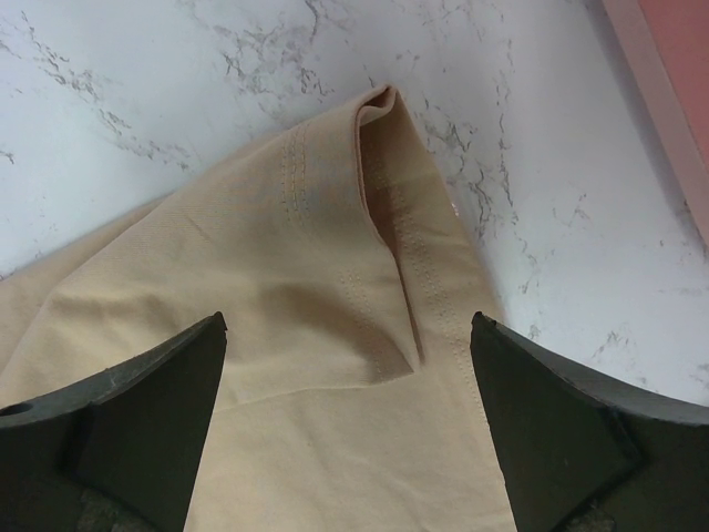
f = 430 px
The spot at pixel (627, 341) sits 17 cm from the camera.
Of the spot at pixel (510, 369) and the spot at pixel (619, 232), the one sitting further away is the spot at pixel (619, 232).
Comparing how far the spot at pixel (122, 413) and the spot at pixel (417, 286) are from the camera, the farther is the spot at pixel (417, 286).
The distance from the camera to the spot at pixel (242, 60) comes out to 16 cm.
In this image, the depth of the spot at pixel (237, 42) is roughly 16 cm.
